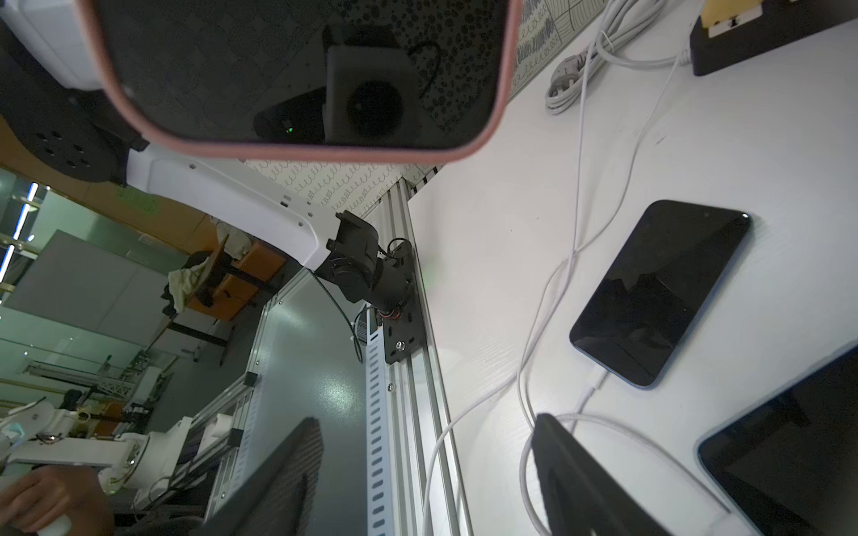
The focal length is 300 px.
Relative to the jaws and in their own frame, the pink-cased phone located at x=210, y=149 is 0.041 m to the left, 0.080 m up and 0.004 m back.
The side of the gripper that the pink phone located at x=257, y=106 is on is the left.
Aligning the fingers with the pink phone located at x=257, y=106, as seen in the wrist camera, takes a vertical move of 0.087 m up.
